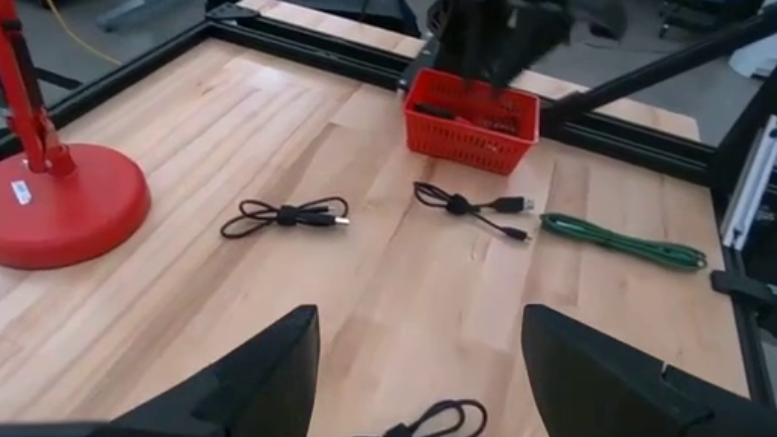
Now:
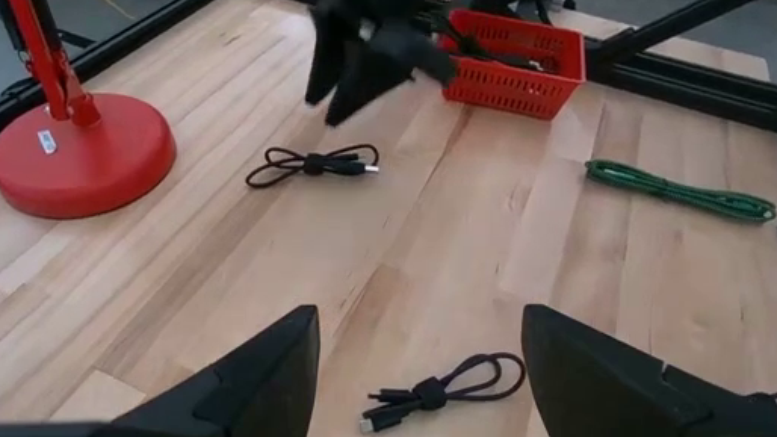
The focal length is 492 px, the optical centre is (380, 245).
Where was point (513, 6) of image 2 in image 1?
[473, 68]
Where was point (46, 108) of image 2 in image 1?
[22, 160]
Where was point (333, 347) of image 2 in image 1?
hidden
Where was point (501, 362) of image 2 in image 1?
[464, 408]
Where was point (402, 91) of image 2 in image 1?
[371, 143]
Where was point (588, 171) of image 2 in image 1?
[543, 223]
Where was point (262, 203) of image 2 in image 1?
[236, 254]
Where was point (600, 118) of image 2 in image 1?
[553, 172]
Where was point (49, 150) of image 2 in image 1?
[23, 201]
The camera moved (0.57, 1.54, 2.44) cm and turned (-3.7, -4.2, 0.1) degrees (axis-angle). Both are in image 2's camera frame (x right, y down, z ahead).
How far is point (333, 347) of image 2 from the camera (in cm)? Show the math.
Same point in image 1: hidden, so can't triangulate
Depth by eye: about 34.7 cm
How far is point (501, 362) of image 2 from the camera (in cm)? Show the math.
Same point in image 1: (464, 408)
Lens distortion: small
With the camera's turn undone = (464, 408) rotated by (3.7, 4.2, -0.1) degrees = (500, 375)
Parallax in y = 375 - 362 = 13 px
Pixels from centre = 375 - 245 = 130 px
Depth = (focal length * move down - pixels from centre * move ahead) / parallax = (492 * 1.54 - 130 * 2.44) / 13 = (757.68 - 317.2) / 13 = 440.48 / 13 = 33.9 cm
